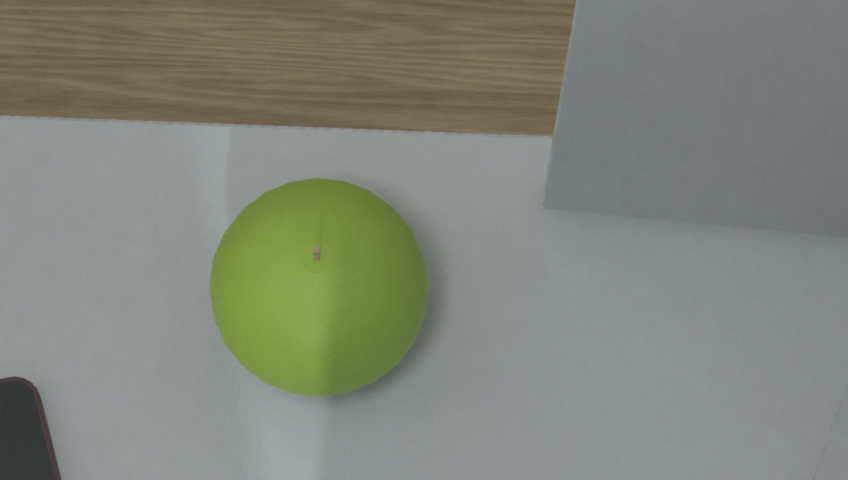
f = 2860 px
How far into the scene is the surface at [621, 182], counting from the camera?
Depth: 110.4 cm.
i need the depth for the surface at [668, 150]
About 106.4 cm.
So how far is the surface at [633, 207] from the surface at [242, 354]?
Just about 17.0 cm.
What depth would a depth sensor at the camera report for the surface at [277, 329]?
Its depth is about 105.9 cm.
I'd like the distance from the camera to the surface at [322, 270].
I'd say 105.7 cm.
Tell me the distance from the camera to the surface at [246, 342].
Looks like 107.0 cm.
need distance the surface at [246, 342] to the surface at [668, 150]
~17.3 cm
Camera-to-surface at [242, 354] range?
The camera is 107.7 cm from the surface at [242, 354].
